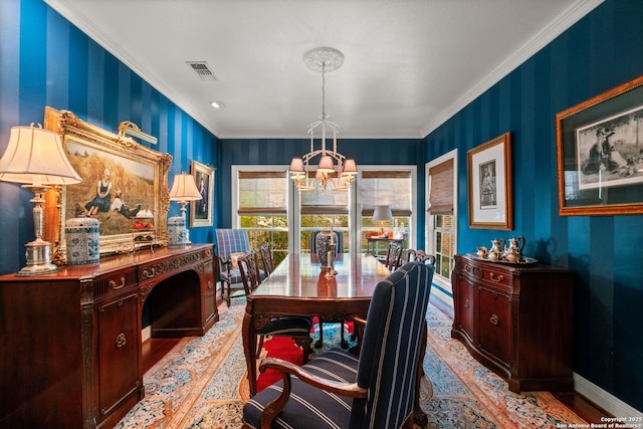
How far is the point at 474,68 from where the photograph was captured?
294 cm

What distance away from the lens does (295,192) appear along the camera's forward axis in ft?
17.3

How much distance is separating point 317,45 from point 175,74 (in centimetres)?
166

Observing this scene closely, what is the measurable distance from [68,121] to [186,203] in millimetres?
1814

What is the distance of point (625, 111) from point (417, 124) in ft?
10.3

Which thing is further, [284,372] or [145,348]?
[145,348]

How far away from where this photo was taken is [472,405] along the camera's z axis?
1.91m

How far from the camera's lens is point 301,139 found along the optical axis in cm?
526

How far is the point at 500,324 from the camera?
2225 mm

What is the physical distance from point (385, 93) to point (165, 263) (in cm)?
310

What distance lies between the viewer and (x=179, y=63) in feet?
9.27

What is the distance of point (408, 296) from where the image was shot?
1055 mm

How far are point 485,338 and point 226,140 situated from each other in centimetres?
496

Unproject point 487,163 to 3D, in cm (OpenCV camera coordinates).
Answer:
(188, -58, 316)

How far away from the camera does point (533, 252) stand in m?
2.48

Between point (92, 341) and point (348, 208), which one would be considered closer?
point (92, 341)

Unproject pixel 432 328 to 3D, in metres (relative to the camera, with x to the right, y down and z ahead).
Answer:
(1.30, 1.33, 3.27)

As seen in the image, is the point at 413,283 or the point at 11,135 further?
the point at 11,135

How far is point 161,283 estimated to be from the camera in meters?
3.09

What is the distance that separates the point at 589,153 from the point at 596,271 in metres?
0.83

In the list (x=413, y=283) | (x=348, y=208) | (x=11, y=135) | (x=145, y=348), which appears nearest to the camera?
(x=413, y=283)

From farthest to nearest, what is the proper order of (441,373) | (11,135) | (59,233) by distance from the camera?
1. (441,373)
2. (59,233)
3. (11,135)

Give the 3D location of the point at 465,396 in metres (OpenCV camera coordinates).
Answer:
(1.03, 1.30, 2.00)
